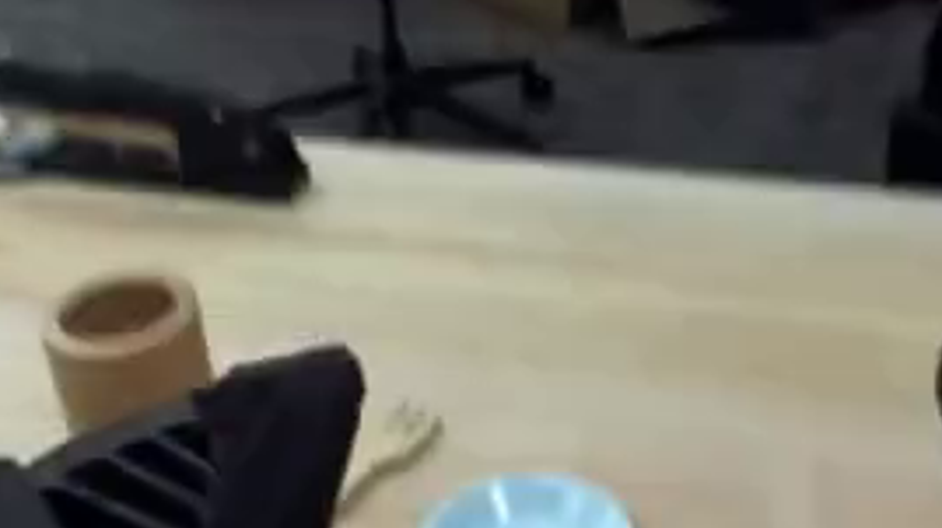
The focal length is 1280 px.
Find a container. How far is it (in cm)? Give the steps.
Pixel: (131, 344)
Opposite edges: (51, 369), (200, 320)
Apparent span = sqrt((200 - 51)**2 + (369 - 320)**2) = 157 px
Physical span ~ 5.6 cm
Distance = focal length * physical span / apparent span = 1280 * 5.6 / 157 = 45.7 cm
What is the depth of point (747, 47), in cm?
303.3
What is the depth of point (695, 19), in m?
3.047
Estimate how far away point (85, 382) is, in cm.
48.4
